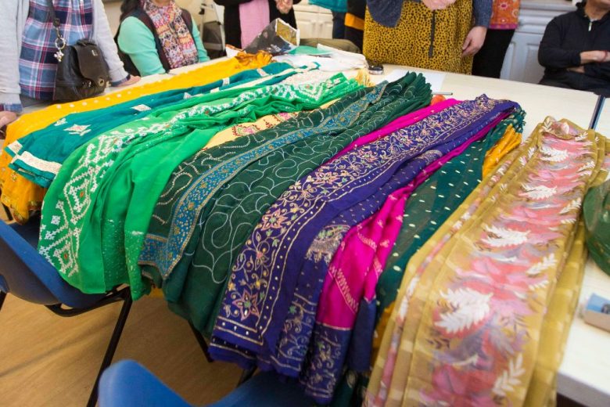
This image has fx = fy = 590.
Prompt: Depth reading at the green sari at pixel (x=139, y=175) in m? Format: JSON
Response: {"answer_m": 1.6}

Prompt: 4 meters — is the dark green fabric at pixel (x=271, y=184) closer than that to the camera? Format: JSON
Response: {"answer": true}

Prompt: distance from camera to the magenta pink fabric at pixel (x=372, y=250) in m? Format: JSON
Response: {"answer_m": 1.3}

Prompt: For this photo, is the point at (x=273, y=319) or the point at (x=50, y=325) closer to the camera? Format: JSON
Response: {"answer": "point at (x=273, y=319)"}

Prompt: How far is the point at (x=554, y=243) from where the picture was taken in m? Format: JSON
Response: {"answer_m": 1.3}

